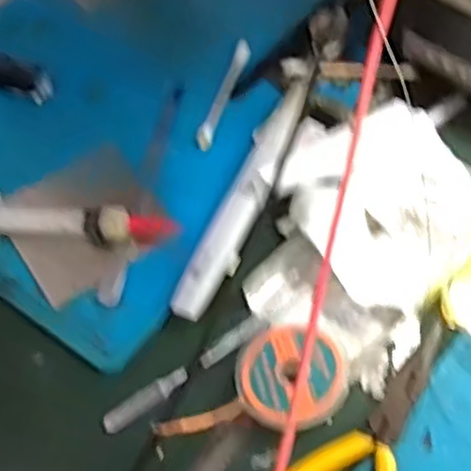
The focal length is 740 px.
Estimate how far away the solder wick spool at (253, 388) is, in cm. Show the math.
Endpoints: (156, 425), (331, 417)
Physical size: about 7.0 cm
Size in pixels = sqrt((331 - 156)^2 + (425 - 417)^2) = 175 px
Distance = focal length * physical size / size in pixels = 740 * 7.0 / 175 = 29.6 cm
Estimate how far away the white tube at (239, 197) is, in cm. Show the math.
Endpoints: (307, 74), (184, 320)
Physical size: about 13.0 cm
Size in pixels = sqrt((307 - 184)^2 + (320 - 74)^2) = 275 px
Distance = focal length * physical size / size in pixels = 740 * 13.0 / 275 = 35.0 cm
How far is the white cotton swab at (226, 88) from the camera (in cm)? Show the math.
Endpoints: (246, 41), (199, 149)
Physical size: about 6.1 cm
Size in pixels = sqrt((246 - 199)^2 + (149 - 41)^2) = 118 px
Distance = focal length * physical size / size in pixels = 740 * 6.1 / 118 = 38.3 cm
